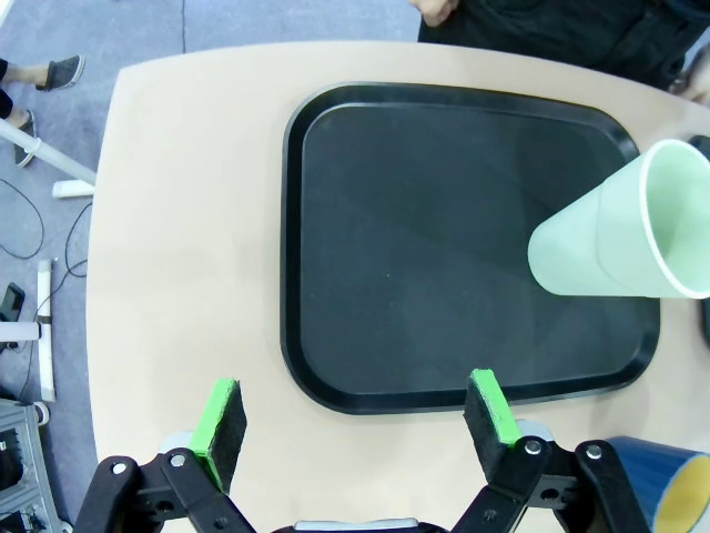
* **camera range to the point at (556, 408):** 12.1 inches.
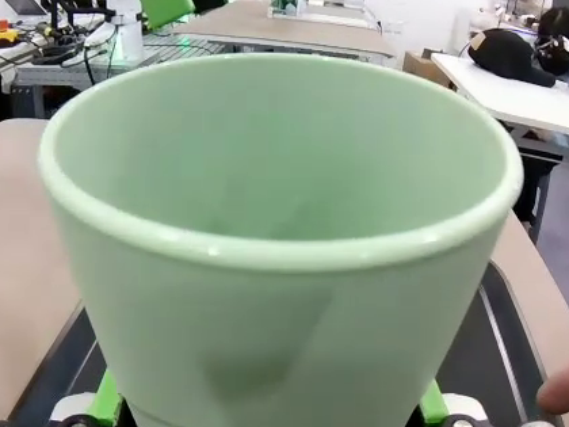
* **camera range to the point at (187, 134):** 4.4 inches.
